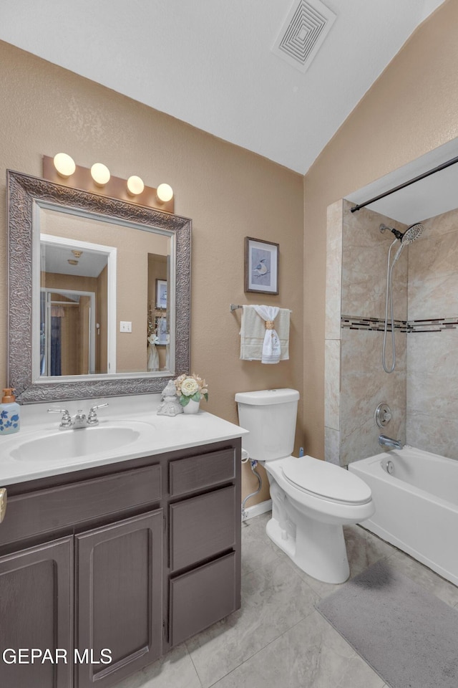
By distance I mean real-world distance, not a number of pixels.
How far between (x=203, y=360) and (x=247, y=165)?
1278mm

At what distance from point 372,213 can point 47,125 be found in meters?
1.97

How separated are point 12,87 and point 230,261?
1243 millimetres

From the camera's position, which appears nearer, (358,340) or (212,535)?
(212,535)

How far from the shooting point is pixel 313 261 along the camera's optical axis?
2.11 m

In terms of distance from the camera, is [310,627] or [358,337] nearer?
[310,627]

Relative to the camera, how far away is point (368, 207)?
6.64 feet

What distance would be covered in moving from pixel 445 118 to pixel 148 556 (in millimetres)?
2259

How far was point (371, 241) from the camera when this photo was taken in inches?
81.7

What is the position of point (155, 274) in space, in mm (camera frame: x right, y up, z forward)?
(-396, 373, 1588)

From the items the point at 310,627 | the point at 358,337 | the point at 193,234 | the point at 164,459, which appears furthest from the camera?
the point at 358,337

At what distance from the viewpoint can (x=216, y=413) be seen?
1799 mm

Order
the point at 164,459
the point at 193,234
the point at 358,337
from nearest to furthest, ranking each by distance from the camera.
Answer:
the point at 164,459, the point at 193,234, the point at 358,337

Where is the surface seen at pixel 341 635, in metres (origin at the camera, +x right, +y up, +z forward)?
(0.46, -1.18, 1.19)

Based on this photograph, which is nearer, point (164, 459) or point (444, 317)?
point (164, 459)

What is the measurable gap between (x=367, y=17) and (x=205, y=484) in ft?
7.35

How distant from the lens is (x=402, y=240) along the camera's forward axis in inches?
78.8

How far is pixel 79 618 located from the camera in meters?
0.90

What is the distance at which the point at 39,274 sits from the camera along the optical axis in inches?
51.2

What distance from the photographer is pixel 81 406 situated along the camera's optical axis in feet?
4.52

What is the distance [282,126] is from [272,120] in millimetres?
82

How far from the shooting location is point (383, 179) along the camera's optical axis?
5.54 feet

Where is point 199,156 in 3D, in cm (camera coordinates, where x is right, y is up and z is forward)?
(-17, 109, 172)
